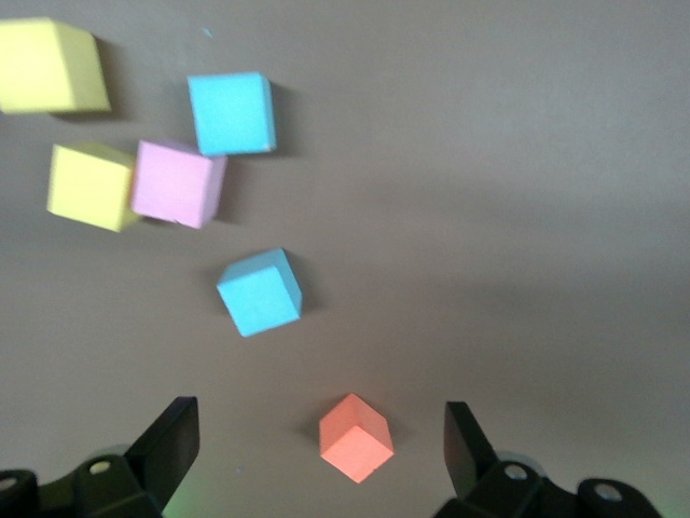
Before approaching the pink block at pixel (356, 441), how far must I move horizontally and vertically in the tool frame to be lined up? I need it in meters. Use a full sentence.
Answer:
The sideways and vertical offset from the gripper's axis to the pink block at pixel (356, 441) is 0.019 m to the right and 0.165 m down.
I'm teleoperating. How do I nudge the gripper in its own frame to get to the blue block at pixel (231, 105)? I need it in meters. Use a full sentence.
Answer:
Using the gripper's own axes, the move from the fingertips to the blue block at pixel (231, 105) is 0.088 m to the left, 0.178 m up and 0.199 m forward.
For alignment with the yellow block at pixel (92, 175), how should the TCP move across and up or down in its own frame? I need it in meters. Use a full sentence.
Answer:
The sideways and vertical offset from the gripper's axis to the yellow block at pixel (92, 175) is 0.210 m to the left and 0.121 m up.
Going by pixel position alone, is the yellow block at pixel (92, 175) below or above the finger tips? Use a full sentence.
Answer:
The yellow block at pixel (92, 175) appears above the finger tips in the frame.
